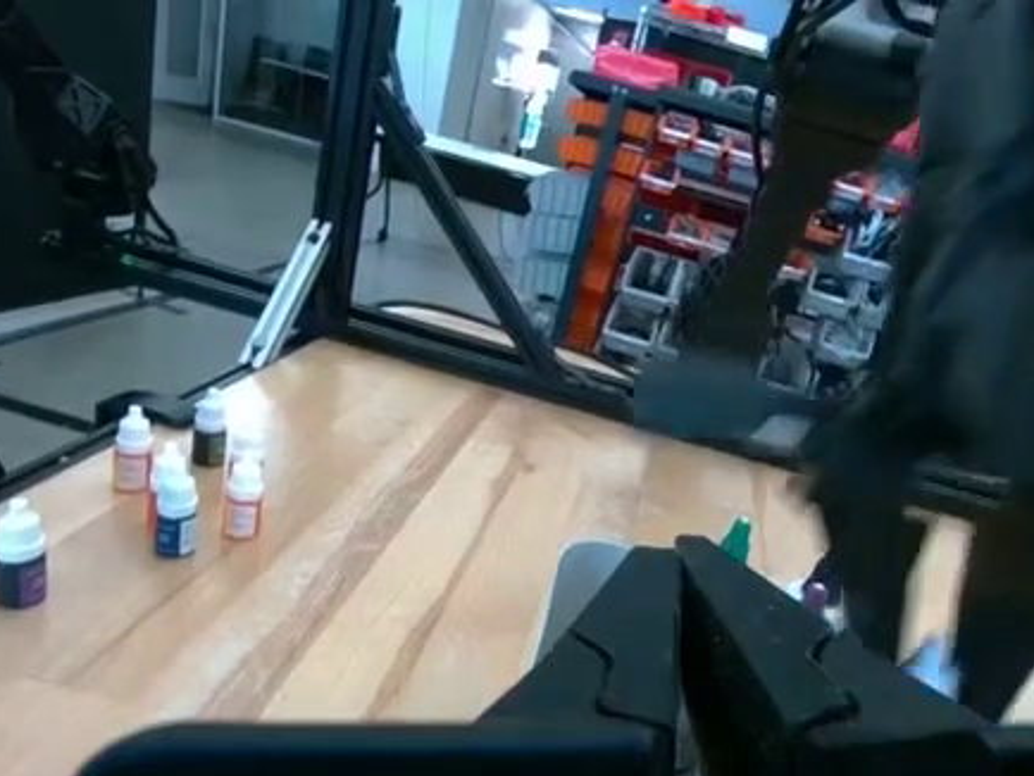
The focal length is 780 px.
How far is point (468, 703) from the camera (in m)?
0.349
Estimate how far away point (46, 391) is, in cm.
217.3
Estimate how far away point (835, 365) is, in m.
2.219
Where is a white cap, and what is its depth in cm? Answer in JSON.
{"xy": [20, 534], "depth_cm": 32.0}
